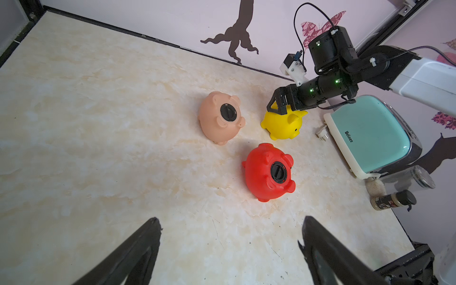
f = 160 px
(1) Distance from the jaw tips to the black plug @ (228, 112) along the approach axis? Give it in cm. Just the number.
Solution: 29.1
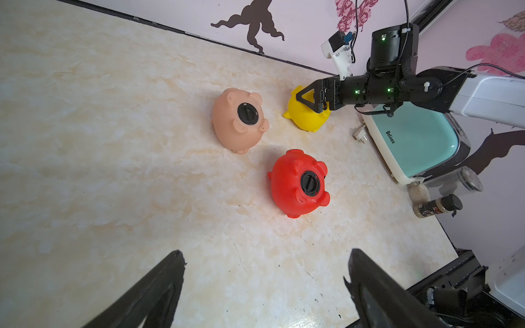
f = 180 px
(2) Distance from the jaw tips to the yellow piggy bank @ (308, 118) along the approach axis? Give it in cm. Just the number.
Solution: 40.5
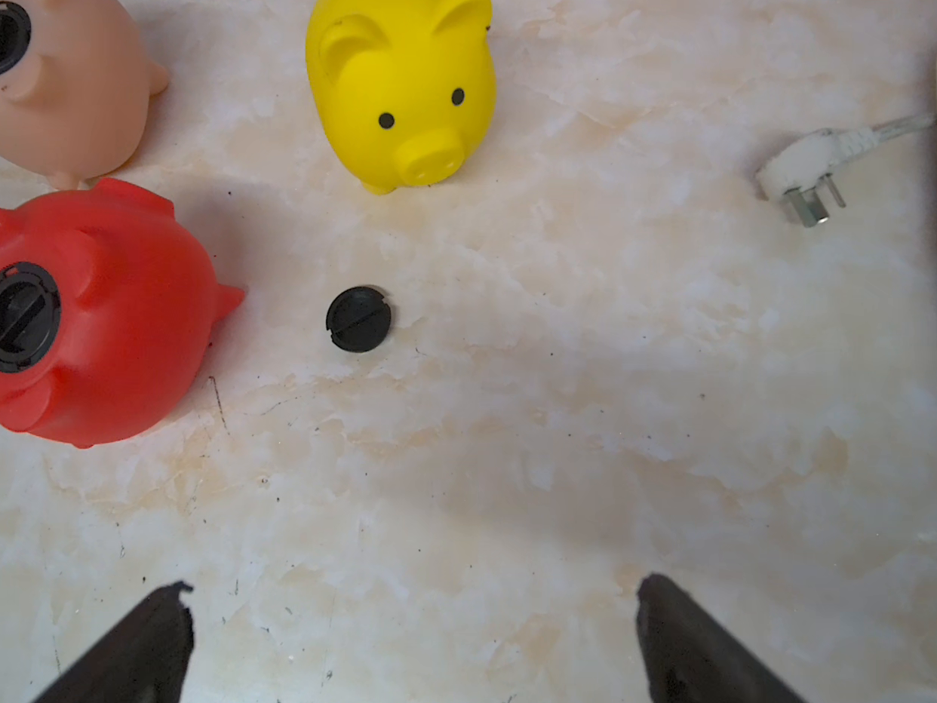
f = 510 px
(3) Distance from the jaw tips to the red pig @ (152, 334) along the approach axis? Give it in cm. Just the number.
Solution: 13.6
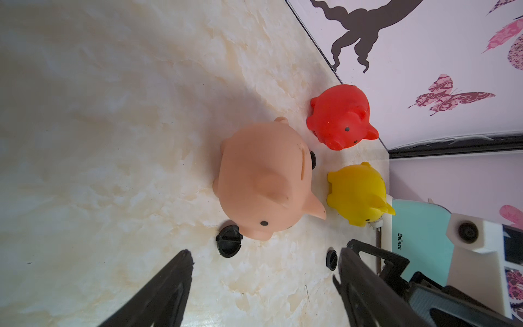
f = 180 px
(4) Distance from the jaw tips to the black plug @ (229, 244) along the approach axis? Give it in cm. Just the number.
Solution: 9.3
